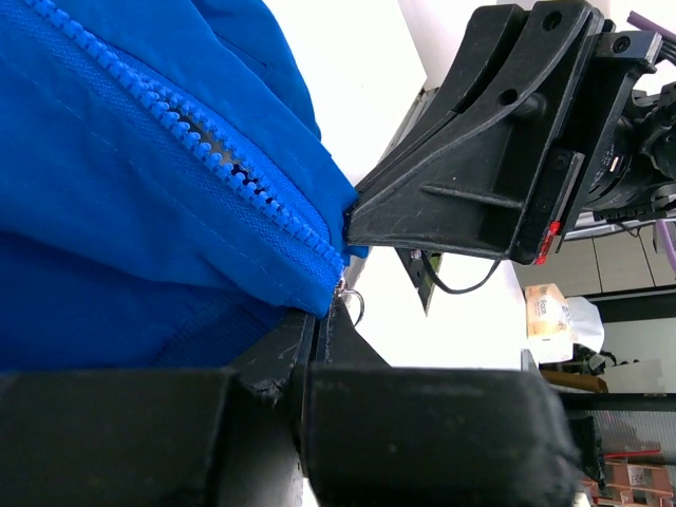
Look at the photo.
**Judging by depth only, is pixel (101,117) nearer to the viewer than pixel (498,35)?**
Yes.

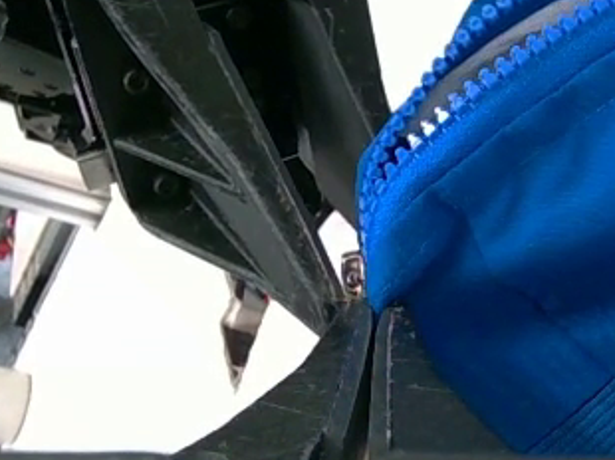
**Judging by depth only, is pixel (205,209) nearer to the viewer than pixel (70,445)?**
Yes.

